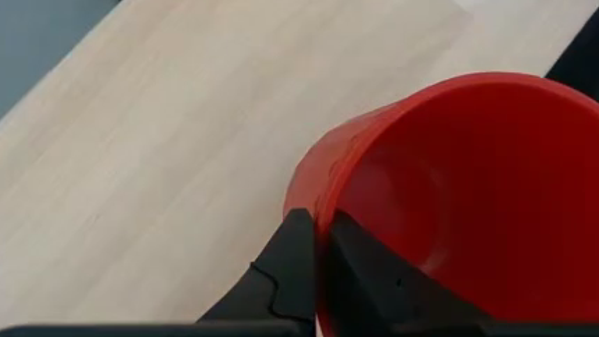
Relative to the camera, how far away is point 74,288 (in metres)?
0.208

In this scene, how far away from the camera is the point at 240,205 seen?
0.725 feet

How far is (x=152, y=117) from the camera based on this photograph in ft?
0.734

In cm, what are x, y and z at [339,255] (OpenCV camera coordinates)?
(0.7, 1.6, 8.3)

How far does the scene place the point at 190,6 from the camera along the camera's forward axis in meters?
0.234

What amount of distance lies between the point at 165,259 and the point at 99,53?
111mm

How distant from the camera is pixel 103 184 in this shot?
0.217m

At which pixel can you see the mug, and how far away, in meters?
(510, 199), 0.153 meters

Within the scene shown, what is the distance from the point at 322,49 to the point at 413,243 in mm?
113

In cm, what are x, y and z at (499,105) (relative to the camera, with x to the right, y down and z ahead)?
(5.5, -1.8, 12.7)

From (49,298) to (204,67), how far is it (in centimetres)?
13.4

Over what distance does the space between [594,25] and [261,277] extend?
46.3 cm

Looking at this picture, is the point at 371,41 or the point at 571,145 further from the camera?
the point at 371,41

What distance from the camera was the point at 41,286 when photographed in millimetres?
207

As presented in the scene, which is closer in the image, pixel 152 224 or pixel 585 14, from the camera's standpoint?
pixel 152 224

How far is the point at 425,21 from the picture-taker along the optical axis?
244 mm

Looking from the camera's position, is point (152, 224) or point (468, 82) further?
point (152, 224)

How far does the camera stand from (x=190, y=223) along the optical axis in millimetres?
217
